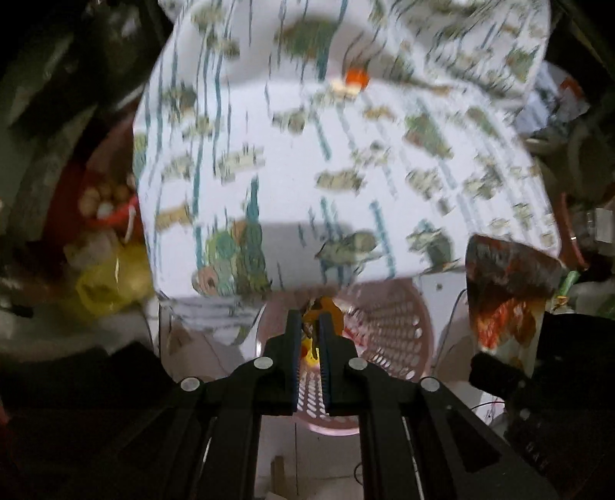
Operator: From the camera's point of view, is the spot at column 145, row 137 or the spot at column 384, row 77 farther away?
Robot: The spot at column 384, row 77.
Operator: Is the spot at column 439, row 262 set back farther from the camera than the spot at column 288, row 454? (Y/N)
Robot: N.
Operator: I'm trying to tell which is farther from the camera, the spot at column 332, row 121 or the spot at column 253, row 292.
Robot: The spot at column 332, row 121.
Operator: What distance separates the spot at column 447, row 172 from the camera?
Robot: 21.5 centimeters.
